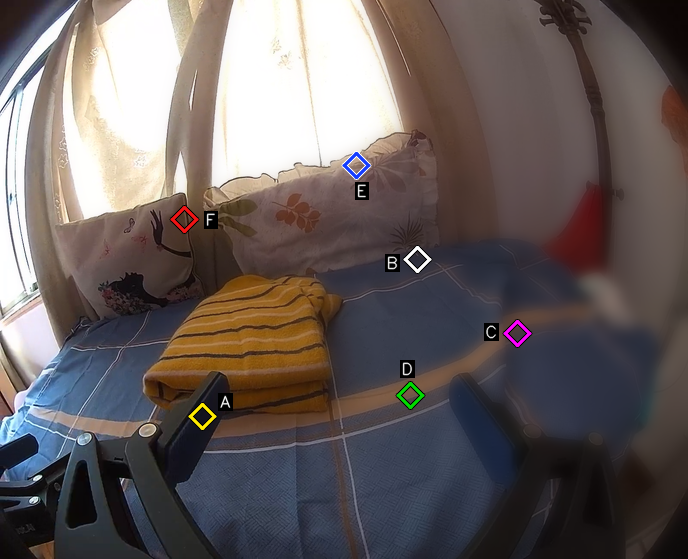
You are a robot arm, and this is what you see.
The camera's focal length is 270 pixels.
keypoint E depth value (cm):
47.9
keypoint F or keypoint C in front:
keypoint C
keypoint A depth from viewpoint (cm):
7.8
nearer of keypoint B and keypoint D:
keypoint D
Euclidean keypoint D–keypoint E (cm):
43.2
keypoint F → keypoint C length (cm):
56.9
